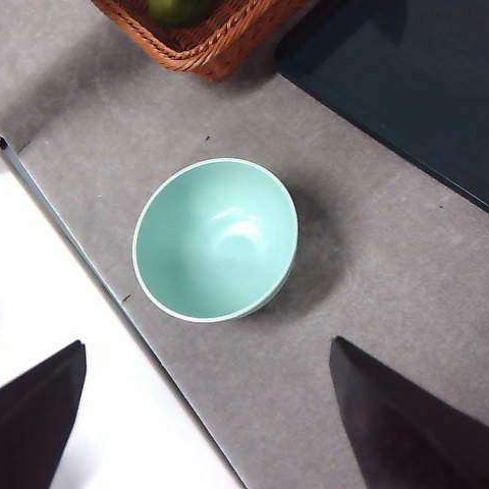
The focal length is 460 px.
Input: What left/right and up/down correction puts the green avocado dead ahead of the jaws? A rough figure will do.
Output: Move 1 inch left and 5 inches up to align with the green avocado.
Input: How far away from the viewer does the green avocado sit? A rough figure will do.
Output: Roughly 18 inches.
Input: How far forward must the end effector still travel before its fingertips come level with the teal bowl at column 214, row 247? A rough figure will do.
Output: Roughly 9 inches.
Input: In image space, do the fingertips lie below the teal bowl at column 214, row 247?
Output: Yes.
